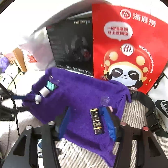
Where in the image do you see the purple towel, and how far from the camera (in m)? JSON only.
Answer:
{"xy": [80, 90], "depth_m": 0.286}

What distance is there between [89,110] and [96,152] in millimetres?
132

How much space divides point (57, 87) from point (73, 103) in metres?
0.107

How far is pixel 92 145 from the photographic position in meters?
0.150

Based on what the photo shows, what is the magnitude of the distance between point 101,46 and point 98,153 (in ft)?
0.912

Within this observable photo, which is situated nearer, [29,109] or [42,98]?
[29,109]

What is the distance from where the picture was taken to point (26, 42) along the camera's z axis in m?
0.240

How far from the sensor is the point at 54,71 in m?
0.342

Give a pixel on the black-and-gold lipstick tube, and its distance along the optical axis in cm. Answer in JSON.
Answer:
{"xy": [96, 121], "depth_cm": 20.0}

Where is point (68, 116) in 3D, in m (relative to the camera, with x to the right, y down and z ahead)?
(-0.021, 0.042, 0.096)

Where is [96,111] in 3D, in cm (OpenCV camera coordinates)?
(3.7, 7.9, 22.1)

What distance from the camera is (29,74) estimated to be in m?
0.416

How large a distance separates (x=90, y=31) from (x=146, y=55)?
172mm

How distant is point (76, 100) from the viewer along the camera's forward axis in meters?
0.261

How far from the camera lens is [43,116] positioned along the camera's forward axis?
22.7 cm

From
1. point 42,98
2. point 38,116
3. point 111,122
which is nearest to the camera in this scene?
point 111,122

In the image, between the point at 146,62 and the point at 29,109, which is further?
the point at 29,109

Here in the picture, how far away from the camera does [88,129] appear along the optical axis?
19.6 cm

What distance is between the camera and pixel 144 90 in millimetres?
229
